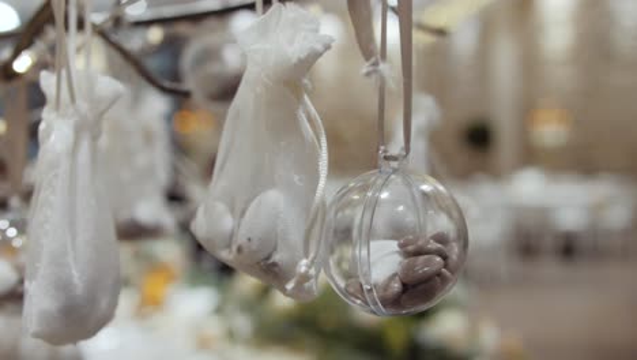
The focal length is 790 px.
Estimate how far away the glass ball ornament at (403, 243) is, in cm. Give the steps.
Opposite edges: (388, 154), (388, 315)
True span ≈ 6.9 cm
Apparent span = 315 − 154 = 161 px
Depth = focal length × true span ÷ apparent span = 790 × 6.9 ÷ 161 = 33.9 cm
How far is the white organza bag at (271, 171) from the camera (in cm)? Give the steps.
Opposite edges: (277, 3), (256, 279)
True span ≈ 12.7 cm
Apparent span = √((277 − 256)² + (279 − 3)²) = 277 px
Depth = focal length × true span ÷ apparent span = 790 × 12.7 ÷ 277 = 36.2 cm
